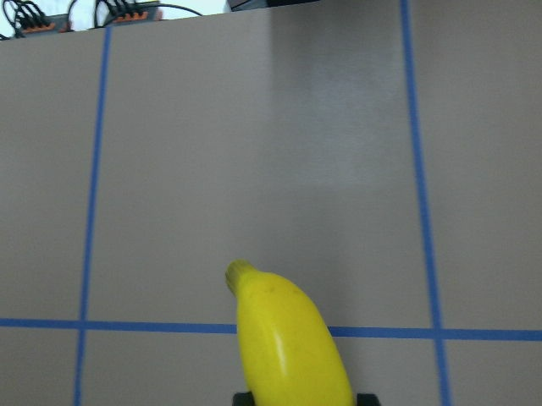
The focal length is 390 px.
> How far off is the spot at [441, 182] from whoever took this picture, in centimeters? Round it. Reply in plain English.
The spot at [441, 182] has a depth from the camera of 42 cm.
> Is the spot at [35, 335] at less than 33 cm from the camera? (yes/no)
no
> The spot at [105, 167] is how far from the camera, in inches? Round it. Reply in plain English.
The spot at [105, 167] is at a depth of 20 in.
